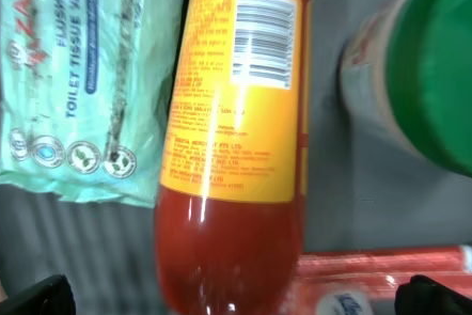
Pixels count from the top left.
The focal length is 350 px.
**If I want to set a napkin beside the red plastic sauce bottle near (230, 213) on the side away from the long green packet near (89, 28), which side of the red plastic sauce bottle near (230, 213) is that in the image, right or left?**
Right

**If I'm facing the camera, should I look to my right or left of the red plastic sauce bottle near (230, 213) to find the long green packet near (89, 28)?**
Right

